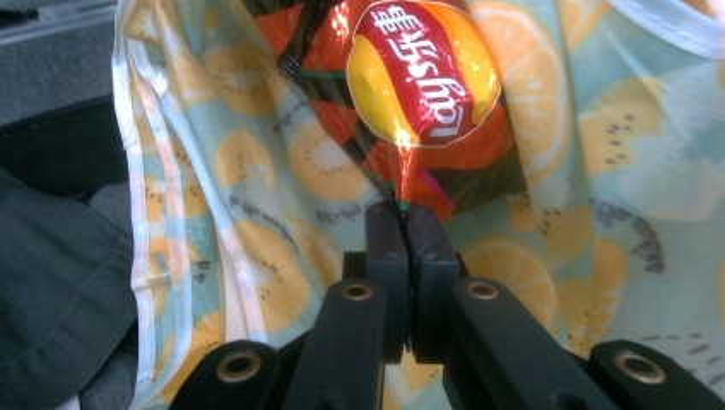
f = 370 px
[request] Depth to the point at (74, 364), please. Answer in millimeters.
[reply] 202 millimeters
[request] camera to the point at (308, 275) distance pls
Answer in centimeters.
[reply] 16.9 centimeters
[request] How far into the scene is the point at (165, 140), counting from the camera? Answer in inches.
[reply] 7.5 inches
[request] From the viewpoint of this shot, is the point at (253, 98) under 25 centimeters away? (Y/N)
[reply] Y
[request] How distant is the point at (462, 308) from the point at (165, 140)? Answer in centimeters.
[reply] 18.0 centimeters
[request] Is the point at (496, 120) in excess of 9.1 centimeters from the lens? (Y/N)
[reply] Y
